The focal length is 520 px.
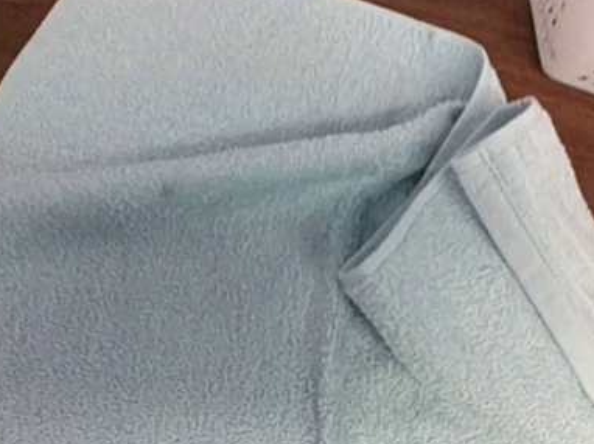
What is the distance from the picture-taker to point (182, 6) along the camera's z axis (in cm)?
24.8

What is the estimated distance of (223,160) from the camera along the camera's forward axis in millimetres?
204

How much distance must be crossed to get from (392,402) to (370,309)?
0.044 meters

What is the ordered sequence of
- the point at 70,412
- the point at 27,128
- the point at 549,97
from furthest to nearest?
the point at 549,97
the point at 27,128
the point at 70,412

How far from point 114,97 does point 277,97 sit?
7.5cm

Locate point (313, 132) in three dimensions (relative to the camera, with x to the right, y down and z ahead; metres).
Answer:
(0.007, -0.041, 0.239)

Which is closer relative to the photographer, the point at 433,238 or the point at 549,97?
the point at 433,238

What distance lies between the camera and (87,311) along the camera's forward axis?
0.643ft

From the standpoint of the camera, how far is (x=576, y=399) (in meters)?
0.202

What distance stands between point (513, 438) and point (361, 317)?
8.9cm

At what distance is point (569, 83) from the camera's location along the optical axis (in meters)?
0.271

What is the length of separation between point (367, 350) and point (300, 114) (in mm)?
111

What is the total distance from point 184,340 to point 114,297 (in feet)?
0.109

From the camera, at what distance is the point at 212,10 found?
0.822 feet

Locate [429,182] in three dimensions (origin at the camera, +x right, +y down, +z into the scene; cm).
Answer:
(5.3, -1.7, 20.6)

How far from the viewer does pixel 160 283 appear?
0.204 metres

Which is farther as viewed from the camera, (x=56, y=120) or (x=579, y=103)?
(x=579, y=103)

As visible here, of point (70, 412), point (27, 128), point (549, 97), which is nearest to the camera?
point (70, 412)

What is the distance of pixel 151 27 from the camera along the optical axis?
9.53 inches

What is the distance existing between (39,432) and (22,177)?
103 millimetres

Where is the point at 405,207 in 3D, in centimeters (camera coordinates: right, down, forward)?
(4.3, -0.6, 20.5)

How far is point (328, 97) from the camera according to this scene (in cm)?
24.7

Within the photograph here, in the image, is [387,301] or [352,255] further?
[352,255]
